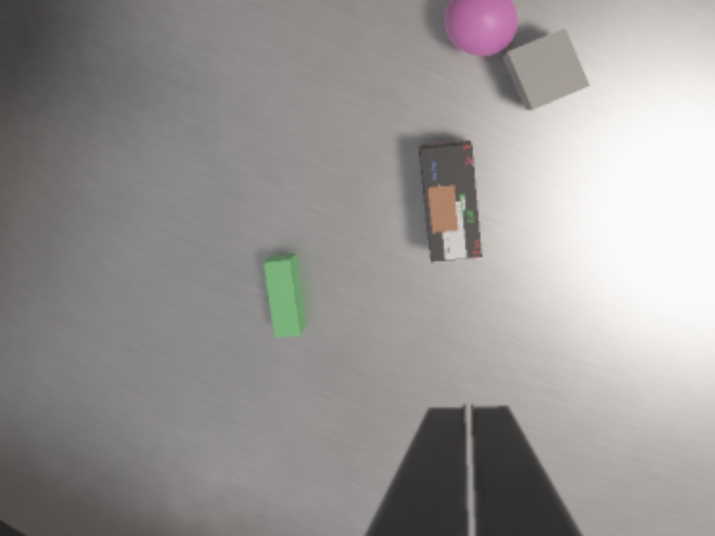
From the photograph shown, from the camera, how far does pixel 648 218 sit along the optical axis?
1.261ft

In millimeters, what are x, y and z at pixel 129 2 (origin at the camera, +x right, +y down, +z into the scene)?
(-160, -175, 398)

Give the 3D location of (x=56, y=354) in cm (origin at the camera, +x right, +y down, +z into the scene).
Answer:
(-23.7, 6.8, 47.0)

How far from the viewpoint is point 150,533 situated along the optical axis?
1.640ft

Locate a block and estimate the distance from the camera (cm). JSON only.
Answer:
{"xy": [546, 70], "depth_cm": 33.9}

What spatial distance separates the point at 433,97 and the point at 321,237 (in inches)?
4.48

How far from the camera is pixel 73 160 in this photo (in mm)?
430

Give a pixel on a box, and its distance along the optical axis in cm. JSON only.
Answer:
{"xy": [450, 200], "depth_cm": 36.9}

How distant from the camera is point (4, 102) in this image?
428mm

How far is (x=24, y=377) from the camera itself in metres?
0.481

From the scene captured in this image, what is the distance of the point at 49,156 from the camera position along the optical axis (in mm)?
432

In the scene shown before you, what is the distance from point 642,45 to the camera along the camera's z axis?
359 millimetres

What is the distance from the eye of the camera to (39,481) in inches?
19.93

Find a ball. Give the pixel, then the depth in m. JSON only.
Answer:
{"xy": [481, 20], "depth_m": 0.331}

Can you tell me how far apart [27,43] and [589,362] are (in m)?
0.459
